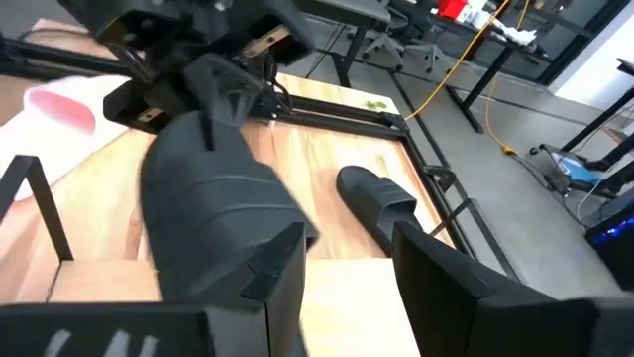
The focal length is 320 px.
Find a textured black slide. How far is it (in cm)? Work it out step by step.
Pixel: (379, 202)
Edges: (358, 218), (398, 186)
Size in the image = sqrt((398 - 358)^2 + (218 - 186)^2) = 51 px
True size ≈ 8.5 cm
Distance = focal length * true size / size in the image = 320 * 8.5 / 51 = 53.3 cm
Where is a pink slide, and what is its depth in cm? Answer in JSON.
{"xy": [60, 129], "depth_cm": 41.1}
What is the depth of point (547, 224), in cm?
244.2
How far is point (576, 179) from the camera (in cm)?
285.5
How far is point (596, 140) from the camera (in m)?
3.716
